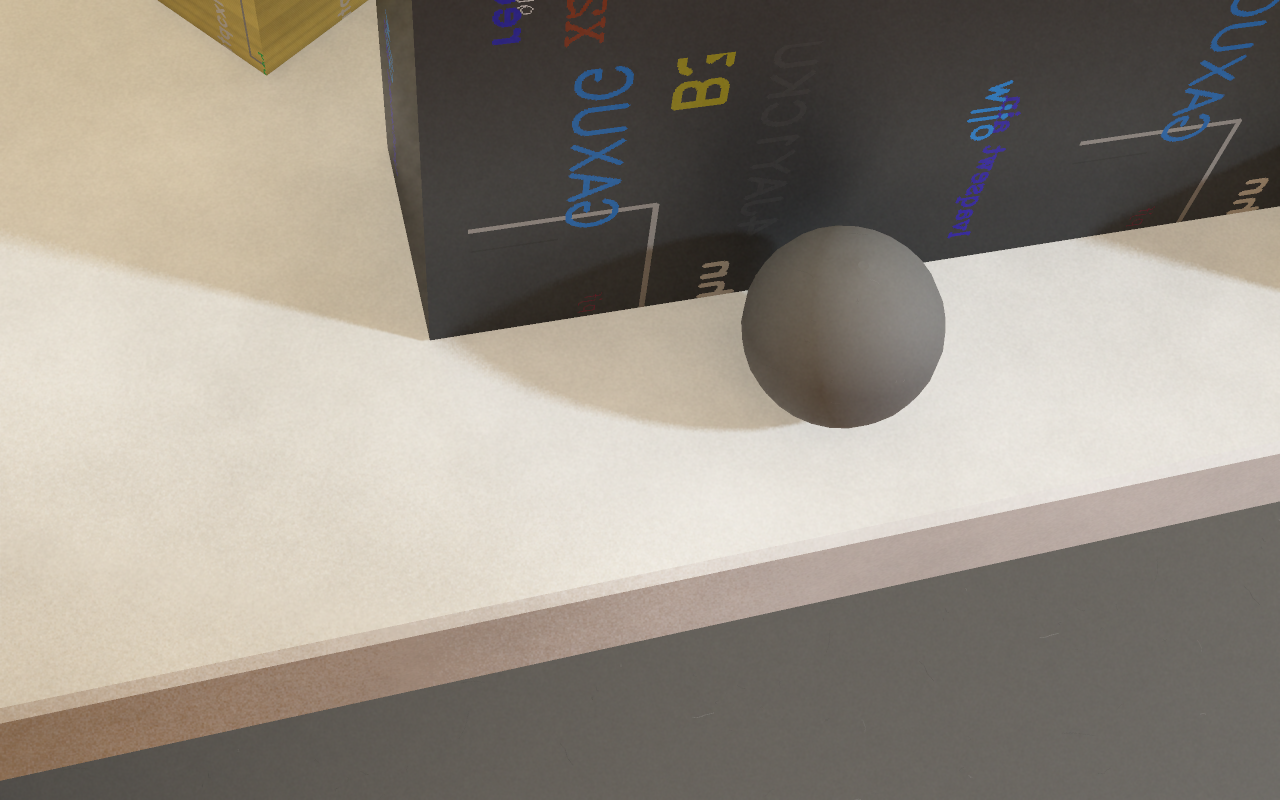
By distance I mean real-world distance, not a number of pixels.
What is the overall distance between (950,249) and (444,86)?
130 mm

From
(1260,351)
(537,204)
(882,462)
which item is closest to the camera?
(537,204)

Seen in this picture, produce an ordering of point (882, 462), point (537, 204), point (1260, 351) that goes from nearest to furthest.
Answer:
point (537, 204) < point (882, 462) < point (1260, 351)

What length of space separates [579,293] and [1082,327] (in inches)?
4.33

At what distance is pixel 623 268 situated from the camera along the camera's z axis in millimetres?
312

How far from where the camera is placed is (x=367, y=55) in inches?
14.10

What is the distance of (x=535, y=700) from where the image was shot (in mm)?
1151

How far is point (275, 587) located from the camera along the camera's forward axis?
0.28m

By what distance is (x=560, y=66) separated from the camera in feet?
0.85

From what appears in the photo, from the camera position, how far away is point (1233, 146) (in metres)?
0.33

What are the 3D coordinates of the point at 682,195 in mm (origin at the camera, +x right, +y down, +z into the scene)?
(8, -39, 296)

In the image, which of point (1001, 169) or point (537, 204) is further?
point (1001, 169)

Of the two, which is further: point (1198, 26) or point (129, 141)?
point (129, 141)

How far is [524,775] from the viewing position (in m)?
1.12

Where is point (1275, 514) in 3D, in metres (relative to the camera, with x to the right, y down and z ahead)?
(0.535, 0.096, 1.294)

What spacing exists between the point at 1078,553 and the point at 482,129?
3.536 ft

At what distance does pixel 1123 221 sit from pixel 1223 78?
45mm

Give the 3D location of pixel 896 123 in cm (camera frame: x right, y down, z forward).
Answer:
(4.9, -5.3, 29.4)

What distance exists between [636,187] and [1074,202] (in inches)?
4.08

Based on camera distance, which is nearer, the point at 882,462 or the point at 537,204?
the point at 537,204

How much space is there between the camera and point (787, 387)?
293 mm

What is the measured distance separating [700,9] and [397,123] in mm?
77

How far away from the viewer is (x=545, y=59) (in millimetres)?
256
